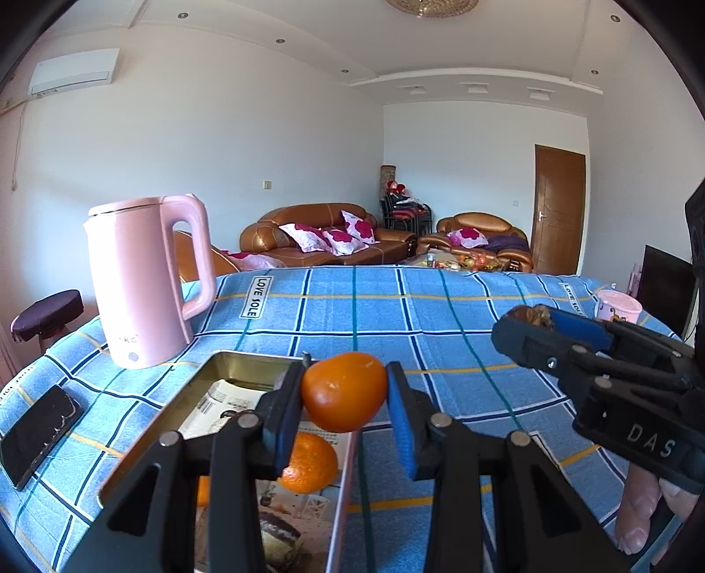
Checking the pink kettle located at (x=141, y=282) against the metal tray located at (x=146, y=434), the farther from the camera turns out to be the pink kettle.
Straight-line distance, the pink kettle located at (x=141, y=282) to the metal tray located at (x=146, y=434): 0.199 m.
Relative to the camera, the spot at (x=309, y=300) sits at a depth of 0.411 m.
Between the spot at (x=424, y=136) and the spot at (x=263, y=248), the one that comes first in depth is the spot at (x=263, y=248).
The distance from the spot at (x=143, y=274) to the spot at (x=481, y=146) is 4.529 m.
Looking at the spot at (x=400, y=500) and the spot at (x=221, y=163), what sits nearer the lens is the spot at (x=400, y=500).
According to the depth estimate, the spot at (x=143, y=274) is 0.260 m from the camera.
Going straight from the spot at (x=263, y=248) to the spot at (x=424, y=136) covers 3.375 m.
